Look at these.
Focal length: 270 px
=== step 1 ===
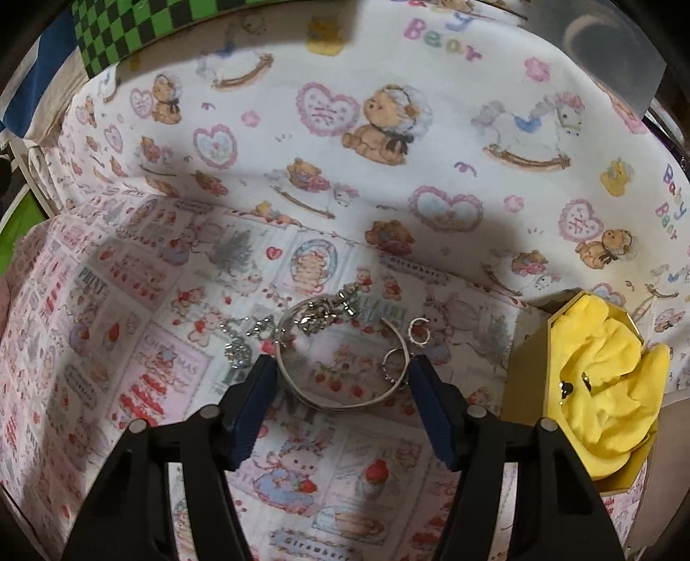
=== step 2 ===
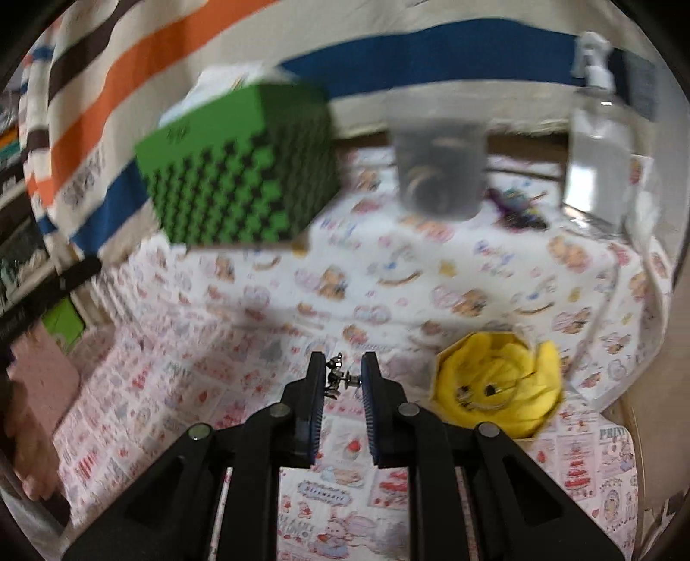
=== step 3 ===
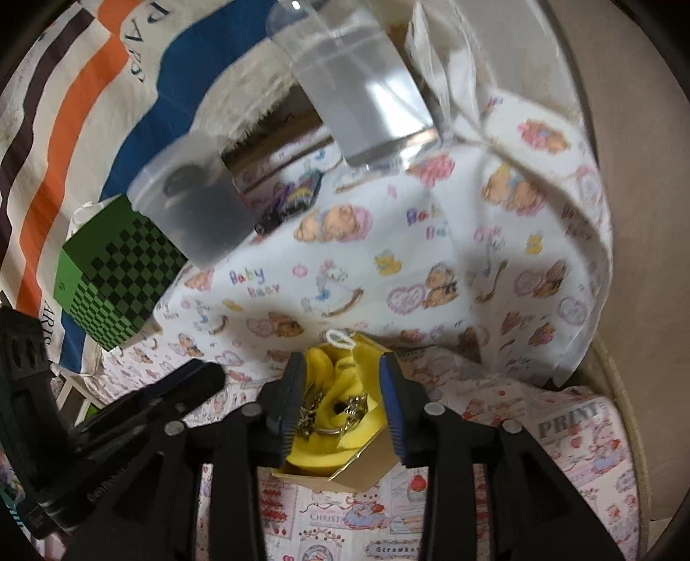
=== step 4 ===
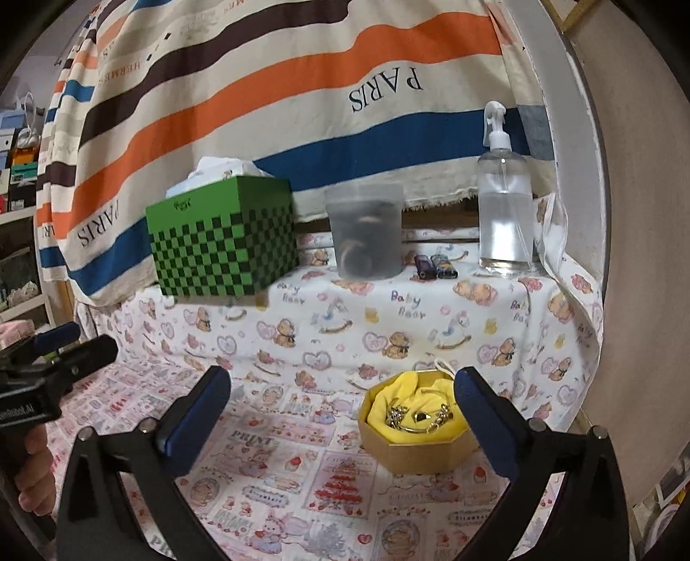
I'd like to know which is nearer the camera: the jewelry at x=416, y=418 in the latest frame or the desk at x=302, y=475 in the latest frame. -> The desk
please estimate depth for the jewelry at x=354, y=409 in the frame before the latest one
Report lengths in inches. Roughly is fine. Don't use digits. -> Seven inches
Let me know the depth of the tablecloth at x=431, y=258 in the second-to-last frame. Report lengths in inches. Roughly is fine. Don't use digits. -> Seven inches
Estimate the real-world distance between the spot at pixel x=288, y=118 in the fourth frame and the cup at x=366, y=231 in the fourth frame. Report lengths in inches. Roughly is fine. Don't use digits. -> Eight inches
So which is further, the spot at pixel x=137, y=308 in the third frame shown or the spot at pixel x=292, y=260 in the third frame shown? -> The spot at pixel x=137, y=308 in the third frame shown
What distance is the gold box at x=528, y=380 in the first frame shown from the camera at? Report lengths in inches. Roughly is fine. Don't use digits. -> Four inches
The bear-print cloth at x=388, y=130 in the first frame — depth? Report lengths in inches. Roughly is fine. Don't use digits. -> Four inches
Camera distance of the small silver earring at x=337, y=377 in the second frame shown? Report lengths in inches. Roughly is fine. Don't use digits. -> Five inches
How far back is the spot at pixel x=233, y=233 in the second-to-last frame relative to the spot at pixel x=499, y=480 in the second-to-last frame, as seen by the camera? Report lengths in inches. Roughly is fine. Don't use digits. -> Six inches
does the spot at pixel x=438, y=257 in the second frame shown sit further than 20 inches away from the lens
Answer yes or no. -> No
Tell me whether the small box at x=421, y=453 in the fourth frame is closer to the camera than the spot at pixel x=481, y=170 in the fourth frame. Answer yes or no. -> Yes
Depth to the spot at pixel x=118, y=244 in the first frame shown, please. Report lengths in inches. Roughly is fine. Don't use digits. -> Six inches
